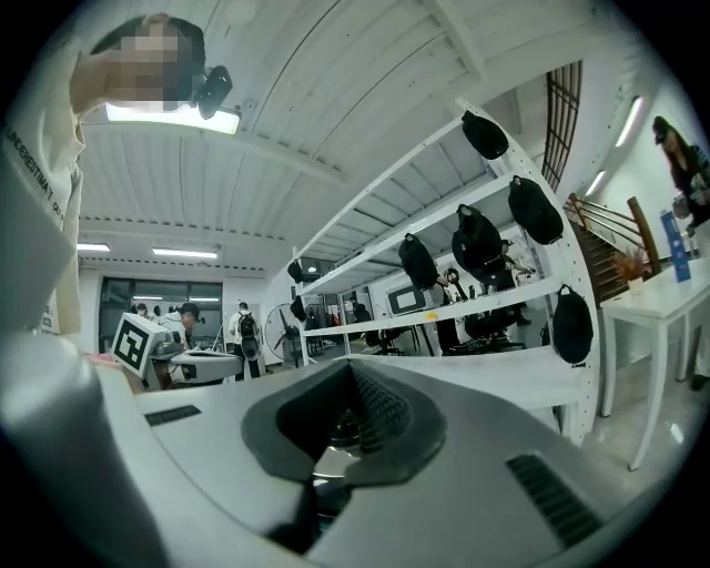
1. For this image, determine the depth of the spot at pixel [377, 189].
1.04 m
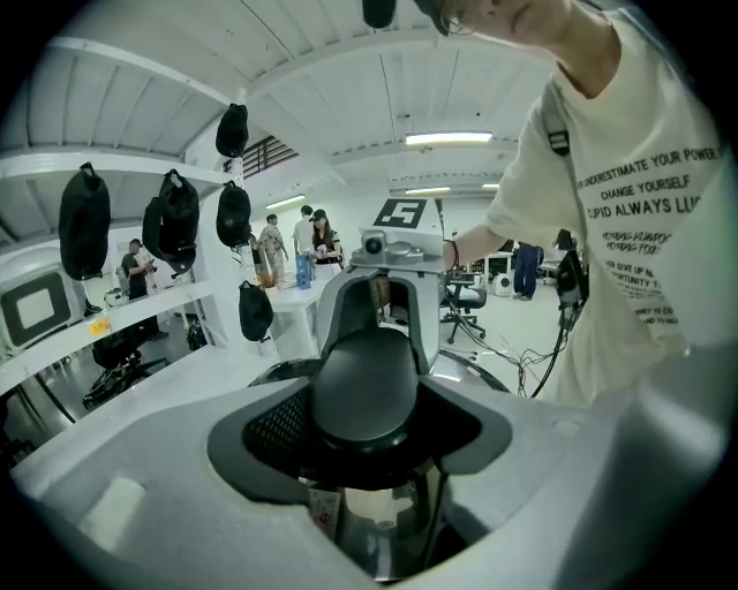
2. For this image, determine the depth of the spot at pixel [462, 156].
2.88 m
